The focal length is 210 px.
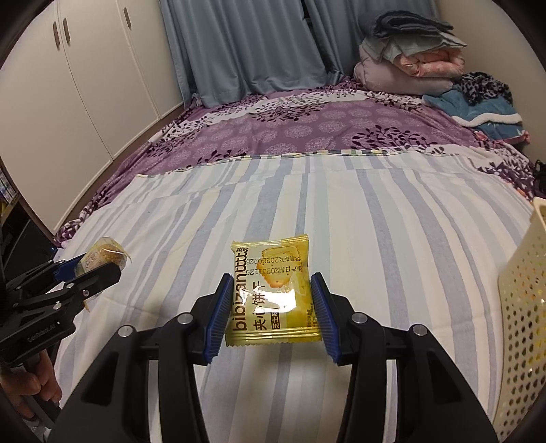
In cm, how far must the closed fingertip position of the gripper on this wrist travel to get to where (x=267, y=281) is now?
1.4

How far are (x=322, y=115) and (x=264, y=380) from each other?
2.765ft

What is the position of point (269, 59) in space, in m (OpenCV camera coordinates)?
(-0.017, -1.026, 1.010)

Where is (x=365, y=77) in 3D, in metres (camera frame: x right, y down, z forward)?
(0.522, -0.820, 0.874)

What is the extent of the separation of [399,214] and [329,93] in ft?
3.313

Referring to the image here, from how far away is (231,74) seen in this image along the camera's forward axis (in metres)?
1.056

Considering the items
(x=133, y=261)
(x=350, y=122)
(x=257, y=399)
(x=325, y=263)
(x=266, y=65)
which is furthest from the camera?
(x=266, y=65)

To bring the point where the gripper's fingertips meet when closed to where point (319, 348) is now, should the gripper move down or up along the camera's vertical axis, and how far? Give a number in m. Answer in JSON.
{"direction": "down", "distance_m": 0.069}

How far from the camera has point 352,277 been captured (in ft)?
0.636

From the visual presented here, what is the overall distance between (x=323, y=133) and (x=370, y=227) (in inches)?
19.03

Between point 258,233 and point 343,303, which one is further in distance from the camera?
point 258,233

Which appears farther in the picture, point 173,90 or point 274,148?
point 173,90

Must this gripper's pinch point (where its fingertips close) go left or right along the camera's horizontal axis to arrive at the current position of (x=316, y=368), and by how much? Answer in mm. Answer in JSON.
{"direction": "right", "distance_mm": 35}

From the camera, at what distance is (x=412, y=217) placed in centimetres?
23.0

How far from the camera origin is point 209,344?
0.211ft

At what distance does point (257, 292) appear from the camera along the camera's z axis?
0.112 meters

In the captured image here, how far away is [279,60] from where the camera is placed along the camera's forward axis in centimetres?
99.9

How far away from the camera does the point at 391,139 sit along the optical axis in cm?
53.3

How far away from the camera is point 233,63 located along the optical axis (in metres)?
1.009

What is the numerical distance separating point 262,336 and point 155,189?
23.32 inches

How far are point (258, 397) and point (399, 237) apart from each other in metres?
0.222

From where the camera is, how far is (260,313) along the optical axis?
0.344 ft

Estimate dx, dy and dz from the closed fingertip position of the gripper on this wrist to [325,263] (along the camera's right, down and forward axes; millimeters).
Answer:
(55, 5, 85)

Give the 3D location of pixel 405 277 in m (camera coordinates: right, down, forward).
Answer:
(0.134, 0.053, 0.176)

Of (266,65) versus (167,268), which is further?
(266,65)

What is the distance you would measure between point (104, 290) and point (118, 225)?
0.204 m

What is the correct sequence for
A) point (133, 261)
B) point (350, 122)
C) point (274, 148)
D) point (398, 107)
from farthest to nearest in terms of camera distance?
1. point (398, 107)
2. point (350, 122)
3. point (274, 148)
4. point (133, 261)
